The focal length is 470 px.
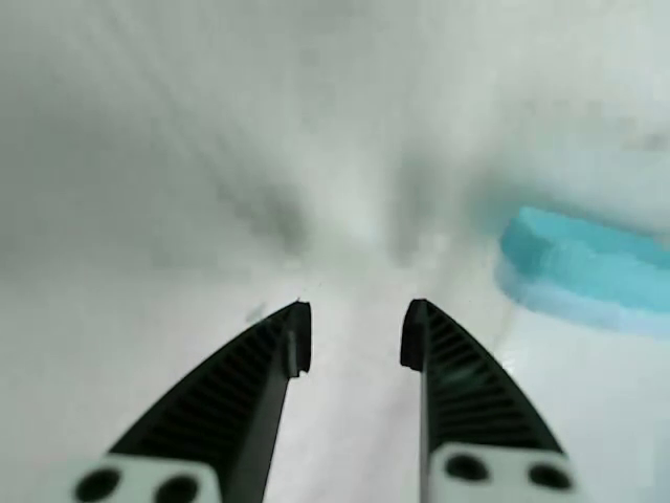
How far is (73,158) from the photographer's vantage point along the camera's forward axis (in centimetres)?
13.3

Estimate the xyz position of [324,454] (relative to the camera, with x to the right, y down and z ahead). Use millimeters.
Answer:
(-4, 74, 172)

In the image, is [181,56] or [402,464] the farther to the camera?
[402,464]

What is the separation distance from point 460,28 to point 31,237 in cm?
13.4

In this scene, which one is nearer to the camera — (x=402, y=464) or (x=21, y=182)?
(x=21, y=182)

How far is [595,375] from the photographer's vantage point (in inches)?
6.42

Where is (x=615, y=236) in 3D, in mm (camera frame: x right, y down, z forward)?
(88, -4, 149)

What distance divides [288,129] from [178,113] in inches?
1.20

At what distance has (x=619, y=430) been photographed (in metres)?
0.17

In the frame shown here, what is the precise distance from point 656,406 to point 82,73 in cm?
21.2

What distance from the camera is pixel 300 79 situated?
12.9cm

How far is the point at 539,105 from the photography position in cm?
13.4

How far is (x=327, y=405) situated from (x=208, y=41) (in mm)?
119

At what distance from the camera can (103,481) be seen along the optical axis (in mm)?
73

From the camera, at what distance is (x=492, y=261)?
0.495 feet

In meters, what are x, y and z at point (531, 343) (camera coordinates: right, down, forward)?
(0.066, 0.032, 0.160)

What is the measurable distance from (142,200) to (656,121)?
0.15 metres

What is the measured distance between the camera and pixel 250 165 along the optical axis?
136 mm

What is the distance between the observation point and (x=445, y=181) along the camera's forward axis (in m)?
0.14

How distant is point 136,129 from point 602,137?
13.3cm

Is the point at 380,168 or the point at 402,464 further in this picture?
the point at 402,464
